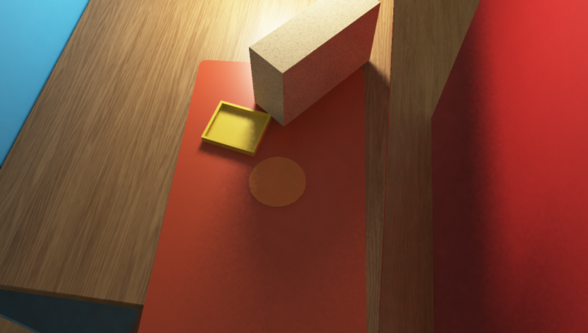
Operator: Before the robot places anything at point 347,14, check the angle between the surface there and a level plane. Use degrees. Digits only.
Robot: 0
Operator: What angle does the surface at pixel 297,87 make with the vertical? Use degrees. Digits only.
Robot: 0
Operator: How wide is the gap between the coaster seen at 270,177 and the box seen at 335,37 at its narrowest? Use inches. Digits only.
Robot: 3
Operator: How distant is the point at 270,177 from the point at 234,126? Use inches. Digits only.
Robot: 5
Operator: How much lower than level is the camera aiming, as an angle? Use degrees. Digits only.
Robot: 59
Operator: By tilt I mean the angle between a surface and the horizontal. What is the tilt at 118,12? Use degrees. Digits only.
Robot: 0
